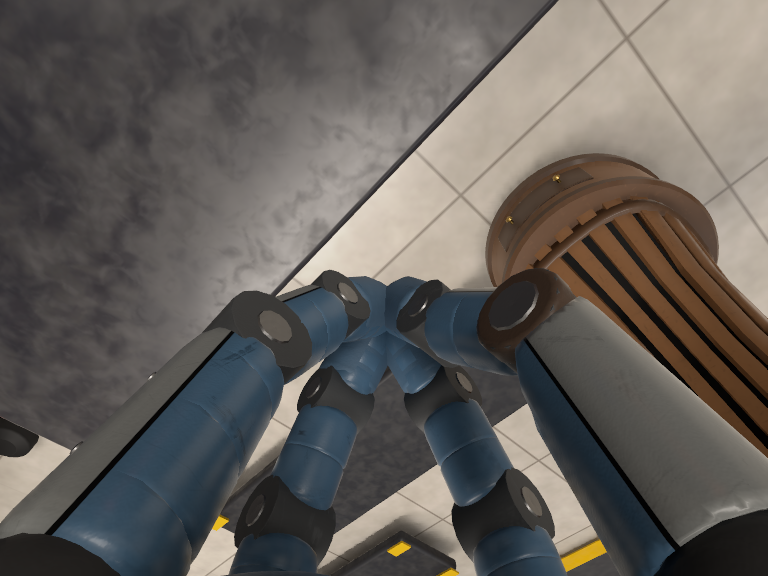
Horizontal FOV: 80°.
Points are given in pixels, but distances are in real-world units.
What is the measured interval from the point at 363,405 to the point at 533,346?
0.085 m

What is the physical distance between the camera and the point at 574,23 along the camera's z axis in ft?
3.993

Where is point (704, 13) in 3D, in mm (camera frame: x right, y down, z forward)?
(845, -724, 1209)

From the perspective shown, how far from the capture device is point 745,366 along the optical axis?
89.3cm

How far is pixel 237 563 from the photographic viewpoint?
0.397 ft

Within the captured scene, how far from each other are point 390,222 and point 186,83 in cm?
106.4

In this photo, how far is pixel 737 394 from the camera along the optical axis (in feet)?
2.872

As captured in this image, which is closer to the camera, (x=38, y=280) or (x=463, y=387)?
(x=463, y=387)

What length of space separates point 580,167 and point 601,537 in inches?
55.77

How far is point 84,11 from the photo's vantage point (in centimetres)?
42.5

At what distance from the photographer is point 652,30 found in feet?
4.026

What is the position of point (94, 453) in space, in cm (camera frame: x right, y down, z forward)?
(-3.8, 2.2, 6.0)

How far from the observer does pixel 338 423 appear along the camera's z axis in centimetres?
14.8

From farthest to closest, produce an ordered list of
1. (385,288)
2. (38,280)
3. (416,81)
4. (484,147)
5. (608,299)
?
(484,147) → (608,299) → (38,280) → (416,81) → (385,288)

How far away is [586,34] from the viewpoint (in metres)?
1.230

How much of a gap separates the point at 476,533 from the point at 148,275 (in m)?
0.547

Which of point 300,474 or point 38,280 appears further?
point 38,280

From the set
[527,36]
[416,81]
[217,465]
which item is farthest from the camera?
[527,36]

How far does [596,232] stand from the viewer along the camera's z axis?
1.171 metres

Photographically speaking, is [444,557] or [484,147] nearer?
[484,147]

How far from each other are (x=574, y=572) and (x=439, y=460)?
119.14 inches

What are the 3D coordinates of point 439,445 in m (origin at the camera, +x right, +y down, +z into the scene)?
(0.018, 0.050, 0.146)

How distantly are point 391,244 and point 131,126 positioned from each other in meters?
1.099
